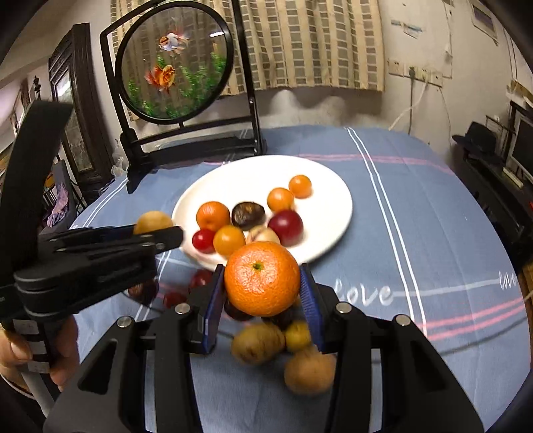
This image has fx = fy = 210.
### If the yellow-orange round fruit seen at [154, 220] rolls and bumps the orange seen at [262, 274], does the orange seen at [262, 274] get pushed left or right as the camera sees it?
Right

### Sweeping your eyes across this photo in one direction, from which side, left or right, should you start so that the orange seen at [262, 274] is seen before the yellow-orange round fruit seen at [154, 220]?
Right

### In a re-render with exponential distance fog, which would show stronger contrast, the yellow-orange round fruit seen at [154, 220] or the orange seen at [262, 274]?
The orange

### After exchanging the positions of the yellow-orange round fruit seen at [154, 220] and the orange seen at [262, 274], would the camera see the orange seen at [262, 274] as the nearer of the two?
No

